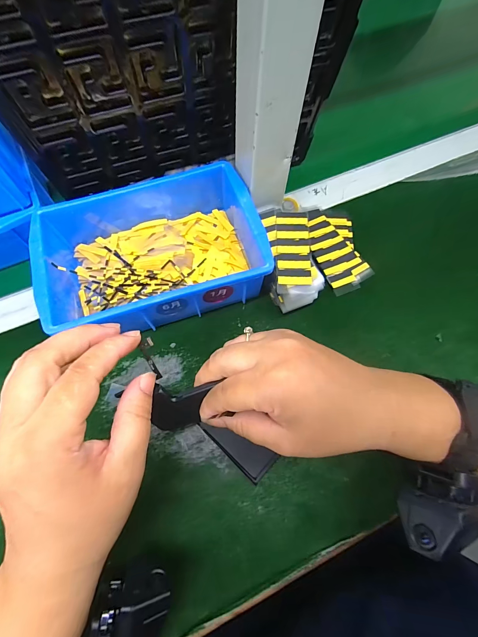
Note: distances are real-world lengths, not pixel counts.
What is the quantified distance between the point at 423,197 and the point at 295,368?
344 millimetres

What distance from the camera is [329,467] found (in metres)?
0.24

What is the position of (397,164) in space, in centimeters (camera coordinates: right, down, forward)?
(20.7, -20.2, 38.7)

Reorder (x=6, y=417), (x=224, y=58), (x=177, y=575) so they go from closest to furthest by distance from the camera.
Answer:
(x=6, y=417) → (x=177, y=575) → (x=224, y=58)

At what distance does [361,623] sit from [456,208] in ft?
1.36

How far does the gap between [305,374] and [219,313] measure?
0.16 meters

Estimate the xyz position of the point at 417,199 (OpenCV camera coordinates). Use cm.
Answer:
(22.3, -14.9, 37.0)

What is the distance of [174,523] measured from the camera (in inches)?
8.78

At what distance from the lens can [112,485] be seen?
0.437ft

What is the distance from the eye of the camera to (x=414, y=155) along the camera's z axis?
0.40m

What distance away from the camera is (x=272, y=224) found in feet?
0.93

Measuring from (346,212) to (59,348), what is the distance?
33.4cm

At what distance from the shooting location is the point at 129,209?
319 millimetres

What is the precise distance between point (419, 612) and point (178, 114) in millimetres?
409

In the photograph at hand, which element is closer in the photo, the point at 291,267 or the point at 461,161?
the point at 291,267

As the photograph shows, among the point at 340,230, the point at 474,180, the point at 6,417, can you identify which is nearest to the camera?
the point at 6,417

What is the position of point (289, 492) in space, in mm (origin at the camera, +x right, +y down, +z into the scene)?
(41, 141, 232)

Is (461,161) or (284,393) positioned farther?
(461,161)

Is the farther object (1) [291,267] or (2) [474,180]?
(2) [474,180]

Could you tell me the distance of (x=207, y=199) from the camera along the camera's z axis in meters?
0.33

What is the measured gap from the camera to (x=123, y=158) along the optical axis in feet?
0.96

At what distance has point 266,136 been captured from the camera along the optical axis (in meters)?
0.24

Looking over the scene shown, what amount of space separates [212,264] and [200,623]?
289 mm
